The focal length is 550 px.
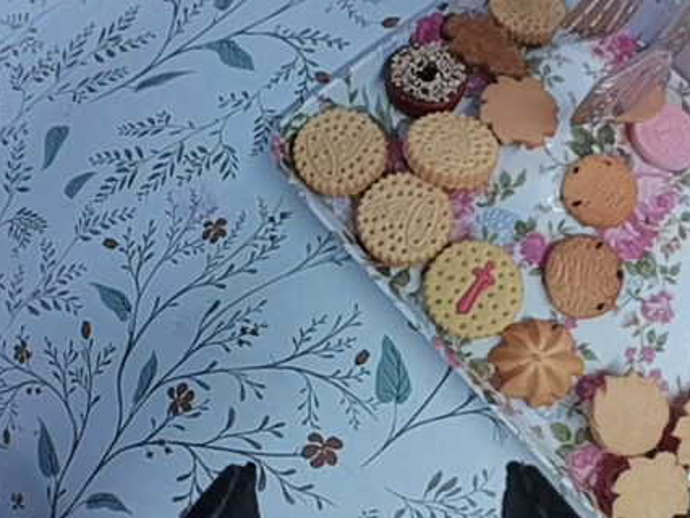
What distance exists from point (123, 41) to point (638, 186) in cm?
33.6

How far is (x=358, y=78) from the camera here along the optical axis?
0.962 feet

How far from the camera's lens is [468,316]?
0.836 feet

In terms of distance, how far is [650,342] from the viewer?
0.247 m

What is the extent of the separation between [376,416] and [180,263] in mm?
129

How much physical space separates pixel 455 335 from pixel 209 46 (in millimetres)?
230

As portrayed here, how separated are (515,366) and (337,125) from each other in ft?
0.496

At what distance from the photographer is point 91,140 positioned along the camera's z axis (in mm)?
316

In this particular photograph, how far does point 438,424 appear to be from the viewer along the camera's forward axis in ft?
0.830

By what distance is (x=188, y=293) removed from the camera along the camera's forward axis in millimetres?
283

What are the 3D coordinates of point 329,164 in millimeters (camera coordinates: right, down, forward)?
(-8, -48, 278)

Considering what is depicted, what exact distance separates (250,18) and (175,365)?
0.216 metres

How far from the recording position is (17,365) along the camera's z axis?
0.925 feet

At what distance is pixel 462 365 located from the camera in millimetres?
246

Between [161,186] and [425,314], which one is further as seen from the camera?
[161,186]

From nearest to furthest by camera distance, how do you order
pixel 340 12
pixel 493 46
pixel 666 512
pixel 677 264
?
pixel 666 512 → pixel 677 264 → pixel 493 46 → pixel 340 12

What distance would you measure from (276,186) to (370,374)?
111 mm

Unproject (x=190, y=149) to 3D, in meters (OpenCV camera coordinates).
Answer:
(-0.090, -0.062, 0.306)

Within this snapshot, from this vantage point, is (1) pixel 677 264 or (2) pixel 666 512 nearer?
(2) pixel 666 512

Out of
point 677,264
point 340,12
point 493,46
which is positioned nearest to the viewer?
point 677,264

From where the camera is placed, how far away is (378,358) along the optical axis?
26.4cm

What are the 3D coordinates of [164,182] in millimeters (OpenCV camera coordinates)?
(-103, -42, 302)

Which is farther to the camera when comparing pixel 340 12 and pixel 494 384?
pixel 340 12
